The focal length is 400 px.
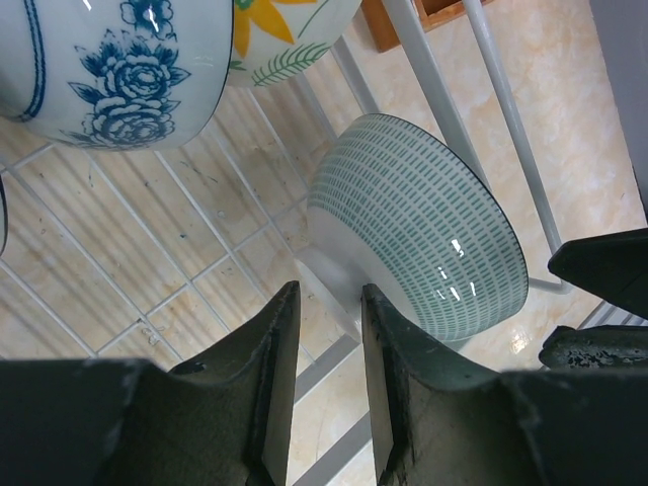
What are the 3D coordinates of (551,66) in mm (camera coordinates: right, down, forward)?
(195, -156, 343)

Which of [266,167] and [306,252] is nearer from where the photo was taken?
[306,252]

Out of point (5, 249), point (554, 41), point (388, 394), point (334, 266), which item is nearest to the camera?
point (388, 394)

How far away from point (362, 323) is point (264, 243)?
136 mm

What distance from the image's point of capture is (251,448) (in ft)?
0.21

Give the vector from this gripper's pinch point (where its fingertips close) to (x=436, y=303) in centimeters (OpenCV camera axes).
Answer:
(3.8, 0.2, -0.7)

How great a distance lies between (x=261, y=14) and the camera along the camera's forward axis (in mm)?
128

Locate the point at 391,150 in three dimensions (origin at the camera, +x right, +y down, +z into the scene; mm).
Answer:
(23, -34, 145)

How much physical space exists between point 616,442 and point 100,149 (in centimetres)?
14.9

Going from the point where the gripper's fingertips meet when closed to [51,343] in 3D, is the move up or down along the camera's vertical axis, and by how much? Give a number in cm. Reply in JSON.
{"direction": "down", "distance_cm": 3.6}

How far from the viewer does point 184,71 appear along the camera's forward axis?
0.11 meters

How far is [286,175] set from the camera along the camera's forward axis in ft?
0.84

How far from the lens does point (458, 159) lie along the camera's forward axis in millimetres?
133

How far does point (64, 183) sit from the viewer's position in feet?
0.68

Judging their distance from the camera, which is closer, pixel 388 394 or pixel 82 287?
pixel 388 394

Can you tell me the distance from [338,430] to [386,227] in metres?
0.22

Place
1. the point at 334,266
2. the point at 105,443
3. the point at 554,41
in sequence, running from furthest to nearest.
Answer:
the point at 554,41
the point at 334,266
the point at 105,443

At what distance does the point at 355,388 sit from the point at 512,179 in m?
0.22

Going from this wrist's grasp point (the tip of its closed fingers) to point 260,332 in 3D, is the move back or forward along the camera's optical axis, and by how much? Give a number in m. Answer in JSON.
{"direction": "back", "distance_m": 0.052}

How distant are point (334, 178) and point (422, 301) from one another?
0.193 feet

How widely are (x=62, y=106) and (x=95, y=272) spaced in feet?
0.45

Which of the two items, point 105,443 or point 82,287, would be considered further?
point 82,287

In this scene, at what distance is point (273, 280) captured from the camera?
26.3 cm

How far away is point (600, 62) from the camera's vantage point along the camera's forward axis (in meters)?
0.37

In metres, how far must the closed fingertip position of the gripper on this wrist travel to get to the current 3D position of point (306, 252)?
0.03

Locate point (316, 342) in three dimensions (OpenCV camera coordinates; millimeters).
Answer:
(-9, 71, 283)

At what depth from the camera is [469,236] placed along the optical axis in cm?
13.3
